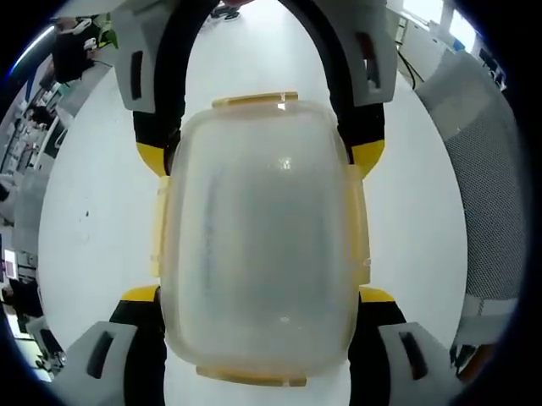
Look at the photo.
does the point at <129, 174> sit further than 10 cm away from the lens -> Yes.
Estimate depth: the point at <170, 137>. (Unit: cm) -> That's 9.5 cm.
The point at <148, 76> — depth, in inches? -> 2.2 in from the camera.
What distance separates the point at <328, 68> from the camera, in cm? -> Approximately 6.5 cm.
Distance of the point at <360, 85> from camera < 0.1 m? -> Yes.
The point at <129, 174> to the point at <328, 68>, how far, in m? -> ~0.263 m
